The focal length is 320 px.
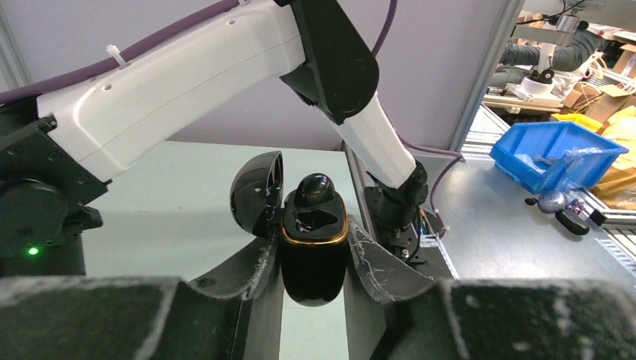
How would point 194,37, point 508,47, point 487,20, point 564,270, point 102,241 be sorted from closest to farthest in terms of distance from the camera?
point 194,37, point 102,241, point 564,270, point 487,20, point 508,47

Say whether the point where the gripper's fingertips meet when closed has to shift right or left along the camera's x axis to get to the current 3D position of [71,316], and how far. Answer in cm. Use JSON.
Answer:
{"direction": "left", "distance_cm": 2.3}

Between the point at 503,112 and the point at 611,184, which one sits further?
the point at 503,112

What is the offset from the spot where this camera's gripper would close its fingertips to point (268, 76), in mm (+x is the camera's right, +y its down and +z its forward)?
(-39, -102, 106)

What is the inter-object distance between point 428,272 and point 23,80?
35.48 inches

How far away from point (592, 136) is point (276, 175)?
974 millimetres

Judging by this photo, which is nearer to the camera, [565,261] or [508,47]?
[565,261]

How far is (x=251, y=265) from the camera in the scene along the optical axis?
8.7 cm

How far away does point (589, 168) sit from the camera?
0.751 metres

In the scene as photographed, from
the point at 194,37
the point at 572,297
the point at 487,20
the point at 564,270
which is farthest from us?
the point at 487,20

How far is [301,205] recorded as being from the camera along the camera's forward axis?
0.125 m

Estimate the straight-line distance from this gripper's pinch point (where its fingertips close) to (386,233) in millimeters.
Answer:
432

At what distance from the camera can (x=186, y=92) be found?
0.747 feet

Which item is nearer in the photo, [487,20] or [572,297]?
[572,297]

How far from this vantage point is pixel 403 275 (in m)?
0.074

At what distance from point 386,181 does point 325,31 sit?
0.261m

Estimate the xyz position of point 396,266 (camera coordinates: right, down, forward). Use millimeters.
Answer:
(20, 22, 83)

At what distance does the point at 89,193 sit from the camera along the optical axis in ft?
0.720

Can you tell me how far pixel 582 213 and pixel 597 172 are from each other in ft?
0.515

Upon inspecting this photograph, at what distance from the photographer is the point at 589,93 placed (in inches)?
119.25

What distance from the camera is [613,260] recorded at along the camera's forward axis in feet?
1.927

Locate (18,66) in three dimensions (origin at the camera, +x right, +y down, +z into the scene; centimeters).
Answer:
(-63.0, -23.8, 66.9)

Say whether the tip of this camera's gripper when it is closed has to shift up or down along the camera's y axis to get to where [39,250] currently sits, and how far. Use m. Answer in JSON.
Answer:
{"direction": "down", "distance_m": 0.030}

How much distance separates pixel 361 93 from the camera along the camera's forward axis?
301 mm

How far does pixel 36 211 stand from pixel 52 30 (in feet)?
2.165

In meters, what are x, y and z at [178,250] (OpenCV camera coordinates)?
(-0.218, 0.107, 0.495)

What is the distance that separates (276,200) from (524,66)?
156.3cm
